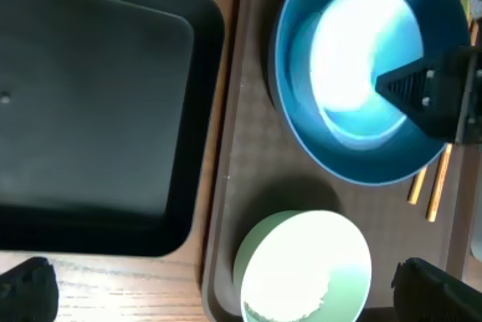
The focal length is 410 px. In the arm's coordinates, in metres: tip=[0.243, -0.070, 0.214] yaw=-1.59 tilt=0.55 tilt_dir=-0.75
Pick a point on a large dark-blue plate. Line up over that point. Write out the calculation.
Large dark-blue plate: at (370, 162)
Spot straight below the gripper: (108, 166)
Error right in the picture ~ 0.221 m
Error up in the picture ~ -0.001 m
Picture right, in the arm's axes = (cos(yaw), sin(yaw)) = (cos(-1.59), sin(-1.59)) = (-0.019, -1.000)
Picture up, in the arm's axes = (-sin(yaw), cos(yaw)) = (1.000, -0.019)
Move = error right * picture right + error up * picture up = 0.221 * (-0.019, -1.000) + (-0.001) * (1.000, -0.019) = (-0.005, -0.221) m
New position = tip + move = (0.243, -0.070) + (-0.005, -0.221) = (0.238, -0.291) m
Length of the move = sqrt((-0.005)**2 + (-0.221)**2) = 0.221 m
Lined up already (within 0.02 m)? 0.221 >= 0.02, so no
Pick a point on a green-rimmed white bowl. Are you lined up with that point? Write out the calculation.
Green-rimmed white bowl: at (321, 254)
Spot straight below the gripper: (108, 166)
Error right in the picture ~ 0.177 m
Error up in the picture ~ -0.081 m
Picture right, in the arm's axes = (cos(yaw), sin(yaw)) = (cos(-1.59), sin(-1.59)) = (-0.019, -1.000)
Picture up, in the arm's axes = (-sin(yaw), cos(yaw)) = (1.000, -0.019)
Move = error right * picture right + error up * picture up = 0.177 * (-0.019, -1.000) + (-0.081) * (1.000, -0.019) = (-0.084, -0.175) m
New position = tip + move = (0.243, -0.070) + (-0.084, -0.175) = (0.159, -0.245) m
Length of the move = sqrt((-0.084)**2 + (-0.175)**2) = 0.194 m
Lined up (within 0.02 m)? 0.194 >= 0.02, so no
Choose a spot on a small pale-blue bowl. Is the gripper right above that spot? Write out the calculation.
Small pale-blue bowl: at (352, 50)
Spot straight below the gripper: (108, 166)
Error right in the picture ~ 0.206 m
Error up in the picture ~ 0.098 m
Picture right, in the arm's axes = (cos(yaw), sin(yaw)) = (cos(-1.59), sin(-1.59)) = (-0.019, -1.000)
Picture up, in the arm's axes = (-sin(yaw), cos(yaw)) = (1.000, -0.019)
Move = error right * picture right + error up * picture up = 0.206 * (-0.019, -1.000) + 0.098 * (1.000, -0.019) = (0.094, -0.208) m
New position = tip + move = (0.243, -0.070) + (0.094, -0.208) = (0.337, -0.278) m
Length of the move = sqrt(0.094**2 + (-0.208)**2) = 0.228 m
Lined up (within 0.02 m)? 0.228 >= 0.02, so no
